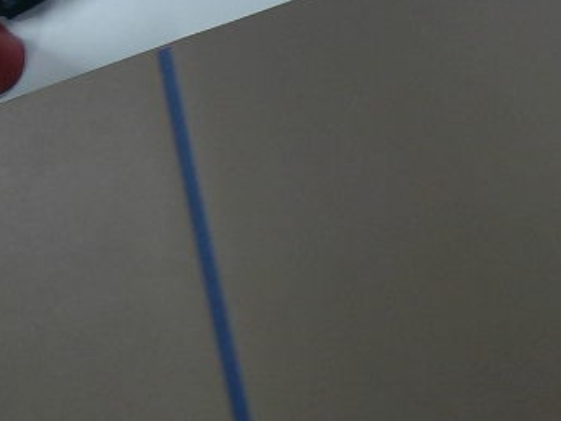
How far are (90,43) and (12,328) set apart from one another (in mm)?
268

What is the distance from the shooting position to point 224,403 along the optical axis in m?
0.422

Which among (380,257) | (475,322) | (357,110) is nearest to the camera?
(475,322)

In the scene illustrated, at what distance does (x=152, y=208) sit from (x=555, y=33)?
0.260m

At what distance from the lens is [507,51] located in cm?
43.3

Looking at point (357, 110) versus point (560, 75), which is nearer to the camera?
point (560, 75)

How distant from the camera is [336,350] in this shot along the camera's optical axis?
0.412 meters

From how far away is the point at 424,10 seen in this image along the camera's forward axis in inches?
17.96

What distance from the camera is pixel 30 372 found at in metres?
0.463

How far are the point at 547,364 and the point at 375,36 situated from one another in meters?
0.217

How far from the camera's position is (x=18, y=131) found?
1.695 feet

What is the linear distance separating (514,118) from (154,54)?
0.774 feet

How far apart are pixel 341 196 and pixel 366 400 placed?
0.378 feet

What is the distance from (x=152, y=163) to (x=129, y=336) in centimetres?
10.7

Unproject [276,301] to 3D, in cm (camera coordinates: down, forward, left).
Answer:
(5.1, 43.0, 0.2)

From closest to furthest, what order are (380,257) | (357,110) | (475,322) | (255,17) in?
(475,322), (380,257), (357,110), (255,17)

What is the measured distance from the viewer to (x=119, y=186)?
0.482m

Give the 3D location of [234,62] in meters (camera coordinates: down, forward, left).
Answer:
(-0.094, 0.485, 0.029)

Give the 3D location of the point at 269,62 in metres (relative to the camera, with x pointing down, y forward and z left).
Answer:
(-0.093, 0.477, 0.006)

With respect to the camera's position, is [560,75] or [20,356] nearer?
[560,75]

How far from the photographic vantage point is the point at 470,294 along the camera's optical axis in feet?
1.309

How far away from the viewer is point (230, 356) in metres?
0.429

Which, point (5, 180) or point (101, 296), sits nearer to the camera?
point (101, 296)
